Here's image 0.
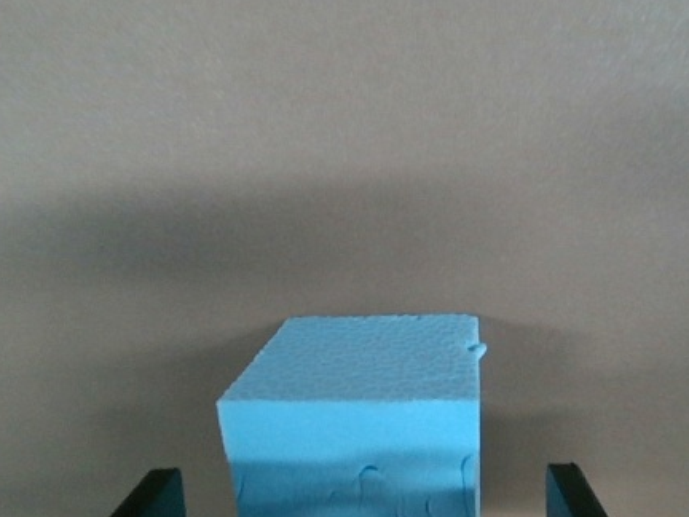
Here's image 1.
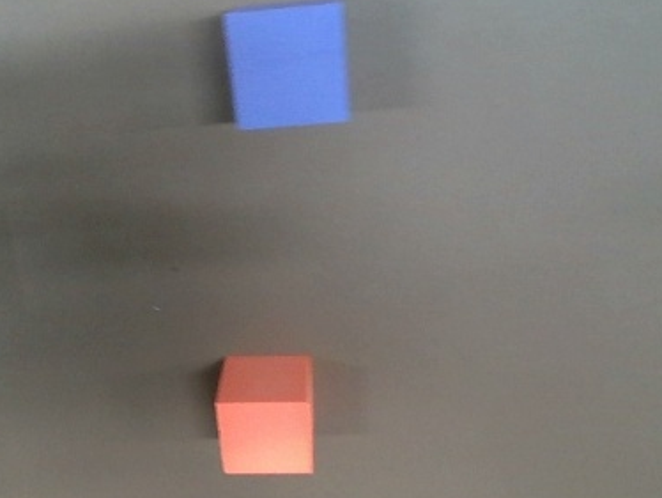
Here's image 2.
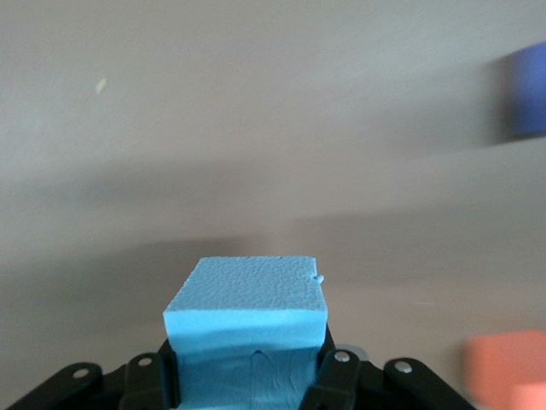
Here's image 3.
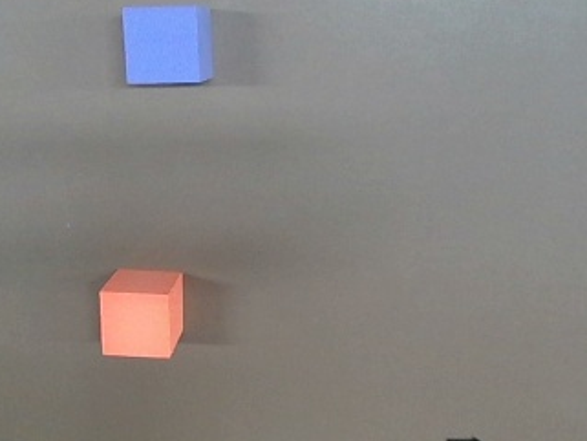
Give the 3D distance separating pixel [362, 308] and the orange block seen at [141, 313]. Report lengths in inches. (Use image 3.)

8.0

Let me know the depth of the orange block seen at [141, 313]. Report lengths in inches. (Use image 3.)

24.3

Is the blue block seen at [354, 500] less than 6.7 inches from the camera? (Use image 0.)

yep

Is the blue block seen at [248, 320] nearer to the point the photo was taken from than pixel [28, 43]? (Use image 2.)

yep

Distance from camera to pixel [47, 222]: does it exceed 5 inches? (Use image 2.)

yep

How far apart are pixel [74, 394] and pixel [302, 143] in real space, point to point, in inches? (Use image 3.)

13.5

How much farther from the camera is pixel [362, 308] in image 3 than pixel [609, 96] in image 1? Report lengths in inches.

9.6

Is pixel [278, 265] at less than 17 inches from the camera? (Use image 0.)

yep

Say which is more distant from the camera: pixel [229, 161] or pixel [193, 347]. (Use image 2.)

pixel [229, 161]

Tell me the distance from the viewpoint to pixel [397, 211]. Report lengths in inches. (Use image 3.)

25.1

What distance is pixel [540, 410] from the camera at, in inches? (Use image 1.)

20.2

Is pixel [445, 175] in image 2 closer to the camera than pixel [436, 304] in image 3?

yep

